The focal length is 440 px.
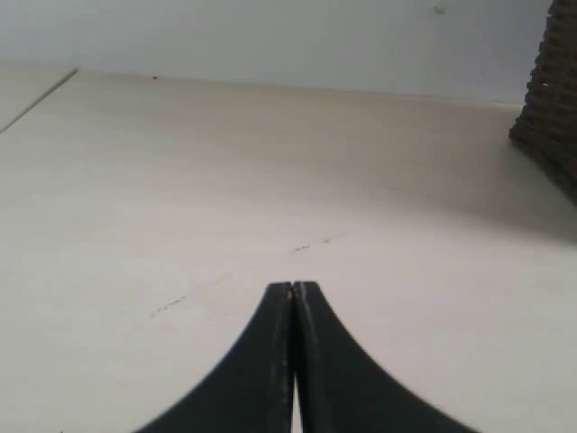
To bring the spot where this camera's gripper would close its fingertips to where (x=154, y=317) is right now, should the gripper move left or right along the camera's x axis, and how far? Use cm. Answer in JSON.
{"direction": "left", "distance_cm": 9.5}

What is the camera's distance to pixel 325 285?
0.350m

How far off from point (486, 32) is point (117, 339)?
0.576m

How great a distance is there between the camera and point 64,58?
666 mm

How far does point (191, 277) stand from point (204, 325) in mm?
48

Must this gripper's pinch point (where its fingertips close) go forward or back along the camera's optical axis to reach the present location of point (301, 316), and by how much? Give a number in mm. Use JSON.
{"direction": "back", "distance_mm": 24}

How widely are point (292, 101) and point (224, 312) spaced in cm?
37.5

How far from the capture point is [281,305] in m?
0.100

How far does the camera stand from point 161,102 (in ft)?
1.962

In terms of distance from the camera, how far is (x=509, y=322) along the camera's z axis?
330 mm

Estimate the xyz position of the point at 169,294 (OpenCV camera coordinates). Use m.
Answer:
(-0.088, 0.073, 0.334)

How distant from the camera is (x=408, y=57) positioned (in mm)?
624

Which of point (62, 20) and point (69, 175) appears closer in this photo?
point (69, 175)

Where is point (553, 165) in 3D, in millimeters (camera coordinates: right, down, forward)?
(283, -33, 476)

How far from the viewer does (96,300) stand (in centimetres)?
32.5

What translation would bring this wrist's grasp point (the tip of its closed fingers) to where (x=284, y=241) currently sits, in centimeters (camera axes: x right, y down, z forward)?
(-0.4, 0.7, 26.9)

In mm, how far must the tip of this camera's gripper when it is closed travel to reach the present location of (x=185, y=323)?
215

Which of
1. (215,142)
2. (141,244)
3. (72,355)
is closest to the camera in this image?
(72,355)

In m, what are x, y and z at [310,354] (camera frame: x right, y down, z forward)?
(0.004, 0.029, 0.081)

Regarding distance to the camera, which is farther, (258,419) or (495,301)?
(495,301)

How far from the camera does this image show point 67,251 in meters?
0.365

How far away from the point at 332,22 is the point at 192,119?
232 mm

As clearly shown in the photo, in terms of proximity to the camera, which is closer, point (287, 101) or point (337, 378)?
point (337, 378)

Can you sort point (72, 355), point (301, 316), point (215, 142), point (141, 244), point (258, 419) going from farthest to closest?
point (215, 142) > point (141, 244) > point (72, 355) > point (301, 316) > point (258, 419)

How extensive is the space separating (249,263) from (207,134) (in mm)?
224

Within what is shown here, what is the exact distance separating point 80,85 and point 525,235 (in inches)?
22.94

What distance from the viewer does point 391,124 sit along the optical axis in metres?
0.584
